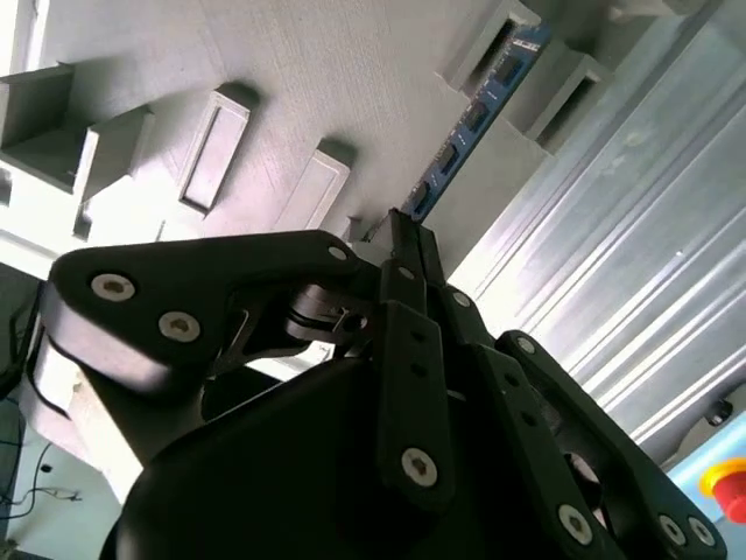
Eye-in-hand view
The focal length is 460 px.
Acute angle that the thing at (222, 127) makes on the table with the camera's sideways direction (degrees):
60
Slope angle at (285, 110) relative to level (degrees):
0
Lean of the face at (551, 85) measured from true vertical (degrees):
0
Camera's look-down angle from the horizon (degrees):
59
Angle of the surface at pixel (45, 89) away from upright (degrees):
3
